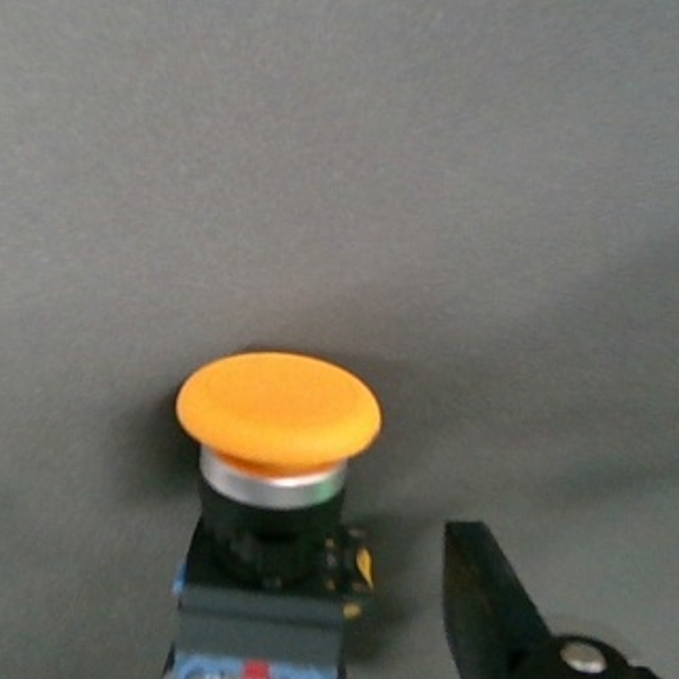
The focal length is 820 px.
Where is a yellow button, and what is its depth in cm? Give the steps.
Pixel: (281, 412)
Edge pixels: (179, 414), (378, 414)
Apparent size = 378 - 179 = 199 px
Actual size ~ 3.8 cm
Distance from the camera = focal length * actual size / apparent size = 820 * 3.8 / 199 = 15.7 cm
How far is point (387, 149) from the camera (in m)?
0.167
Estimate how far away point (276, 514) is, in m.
0.155
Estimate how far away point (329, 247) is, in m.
0.173
